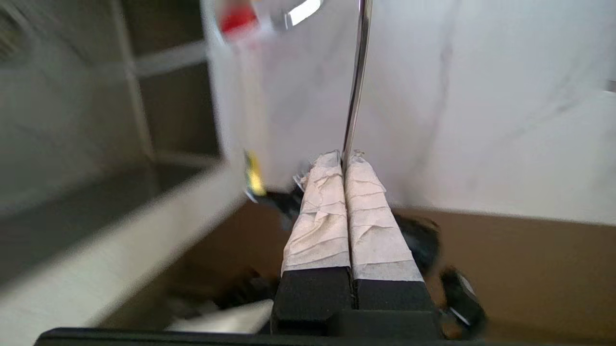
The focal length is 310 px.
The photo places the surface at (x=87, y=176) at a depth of 65.7 centimetres.
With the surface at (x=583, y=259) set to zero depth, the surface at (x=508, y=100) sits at -46.7 centimetres.
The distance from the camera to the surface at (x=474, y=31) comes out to 63.4 centimetres.
